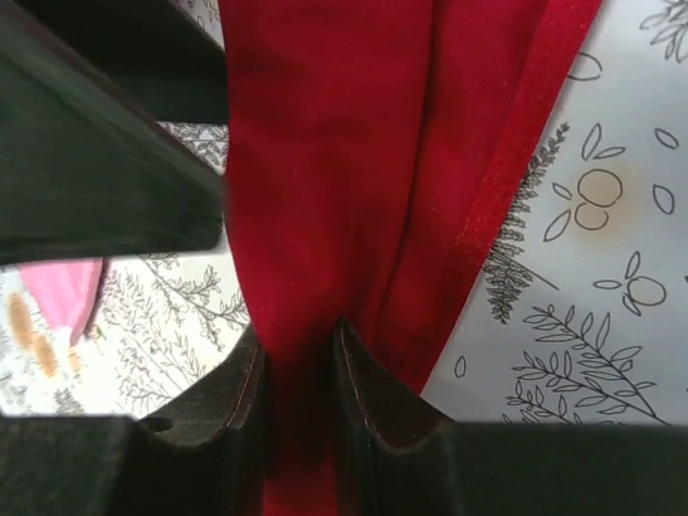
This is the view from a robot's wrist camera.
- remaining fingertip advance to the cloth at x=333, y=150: 1.8 cm
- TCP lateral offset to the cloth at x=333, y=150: right: 0.7 cm
